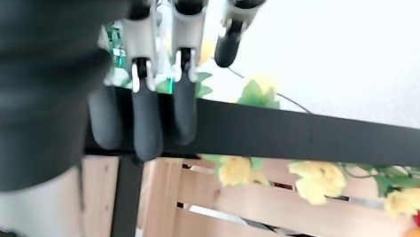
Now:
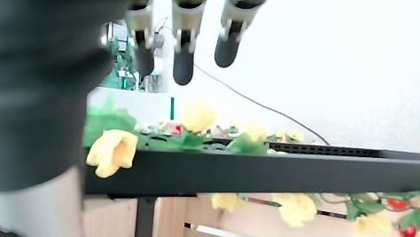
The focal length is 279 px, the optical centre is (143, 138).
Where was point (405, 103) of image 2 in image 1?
[415, 86]
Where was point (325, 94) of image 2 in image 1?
[331, 75]
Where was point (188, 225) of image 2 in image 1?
[180, 205]
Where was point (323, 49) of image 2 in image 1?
[332, 26]
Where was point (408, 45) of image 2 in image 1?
out of view
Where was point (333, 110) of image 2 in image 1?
[338, 92]
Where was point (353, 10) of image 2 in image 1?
out of view
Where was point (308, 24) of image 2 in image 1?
out of view
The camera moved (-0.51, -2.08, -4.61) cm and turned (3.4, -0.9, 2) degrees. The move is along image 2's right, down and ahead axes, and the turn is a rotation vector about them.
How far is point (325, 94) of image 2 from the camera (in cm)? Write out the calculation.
Same point in image 1: (331, 75)
Lens distortion: small
Without the rotation = (331, 75) rotated by (-3.4, 0.9, -2) degrees = (333, 85)
Parallax in y = 85 - 94 = -9 px, too small to triangulate
Estimated depth: about 89.1 cm
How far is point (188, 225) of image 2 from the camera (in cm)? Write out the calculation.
Same point in image 1: (180, 205)
Lens distortion: small
Without the rotation = (180, 205) rotated by (-3.4, 0.9, -2) degrees = (188, 222)
Parallax in y = 222 - 225 = -3 px, too small to triangulate
Estimated depth: about 51.7 cm
